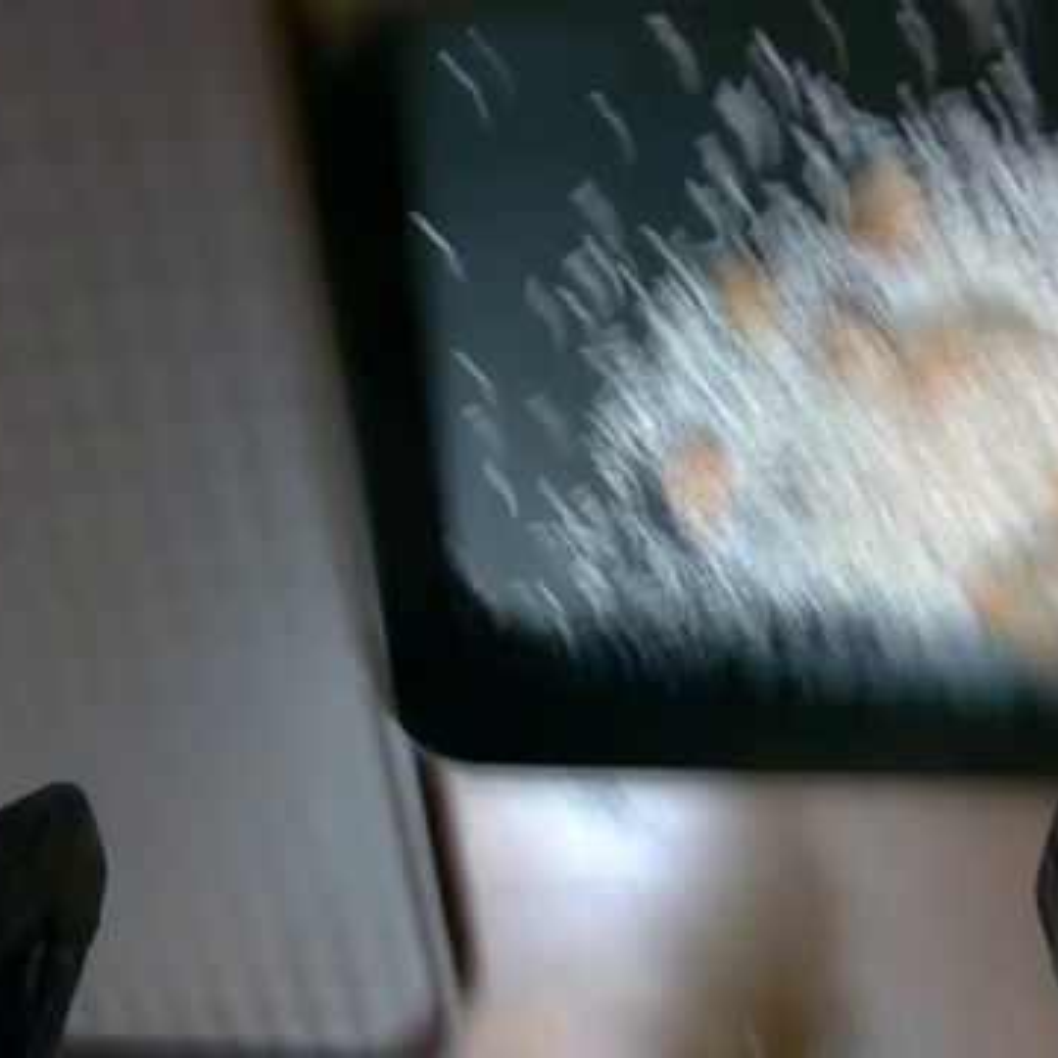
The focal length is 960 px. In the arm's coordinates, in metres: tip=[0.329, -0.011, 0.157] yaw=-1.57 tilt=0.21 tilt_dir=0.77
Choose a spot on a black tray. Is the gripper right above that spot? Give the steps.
Black tray: pixel (504, 700)
Spot straight below the gripper: (655, 490)
Error right in the image ≈ -0.040 m
Error up in the image ≈ -0.062 m
Image right, in the arm's axes = (cos(yaw), sin(yaw)) = (cos(-1.57), sin(-1.57)) = (0.001, -1.000)
Image up, in the arm's axes = (-sin(yaw), cos(yaw)) = (1.000, 0.001)
Move = error right × image right + error up × image up = -0.040 × (0.001, -1.000) + (-0.062) × (1.000, 0.001) = (-0.062, 0.040) m
New position = tip + move = (0.329, -0.011) + (-0.062, 0.040) = (0.267, 0.029) m
Length of the move = √((-0.062)² + 0.040²) = 0.074 m
Lined up (within 0.02 m)? 0.074 ≥ 0.02, so no
